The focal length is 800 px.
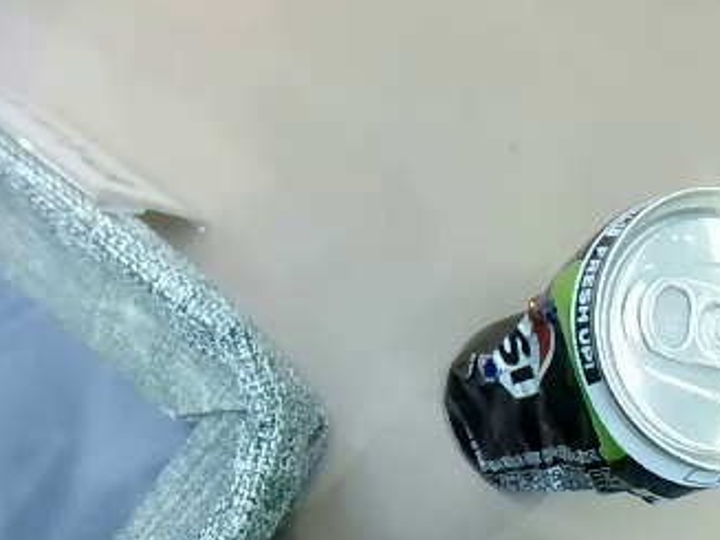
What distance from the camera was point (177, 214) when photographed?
0.265 m

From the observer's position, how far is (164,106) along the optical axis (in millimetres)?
281

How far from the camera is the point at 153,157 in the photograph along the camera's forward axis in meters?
0.276

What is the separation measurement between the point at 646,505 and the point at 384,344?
0.340ft

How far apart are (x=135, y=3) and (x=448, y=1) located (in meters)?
0.119

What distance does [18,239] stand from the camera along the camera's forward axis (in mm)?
234

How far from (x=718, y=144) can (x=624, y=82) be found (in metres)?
0.044

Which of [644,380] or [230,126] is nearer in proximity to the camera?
[644,380]

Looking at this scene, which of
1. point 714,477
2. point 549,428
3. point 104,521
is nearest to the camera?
point 714,477

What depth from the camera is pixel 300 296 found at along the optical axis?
264mm

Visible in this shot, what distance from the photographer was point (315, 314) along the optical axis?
0.861 feet

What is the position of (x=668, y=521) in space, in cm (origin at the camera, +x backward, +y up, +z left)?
(-24.7, -8.4, -10.4)

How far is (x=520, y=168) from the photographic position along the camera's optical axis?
27.9 centimetres

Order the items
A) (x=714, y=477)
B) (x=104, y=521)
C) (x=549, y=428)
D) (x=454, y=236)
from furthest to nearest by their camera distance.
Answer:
(x=454, y=236) > (x=104, y=521) > (x=549, y=428) > (x=714, y=477)

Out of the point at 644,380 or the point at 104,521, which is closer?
the point at 644,380

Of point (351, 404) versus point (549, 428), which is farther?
point (351, 404)

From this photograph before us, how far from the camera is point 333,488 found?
0.248m

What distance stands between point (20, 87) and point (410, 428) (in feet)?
0.629

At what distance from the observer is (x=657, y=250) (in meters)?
0.139

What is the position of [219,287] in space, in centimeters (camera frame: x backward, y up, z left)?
(-26.4, -0.5, 4.7)

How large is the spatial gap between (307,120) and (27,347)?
12.3cm

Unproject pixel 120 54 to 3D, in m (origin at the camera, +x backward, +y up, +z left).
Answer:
(-0.287, 0.082, 0.090)

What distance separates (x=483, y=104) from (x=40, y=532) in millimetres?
211
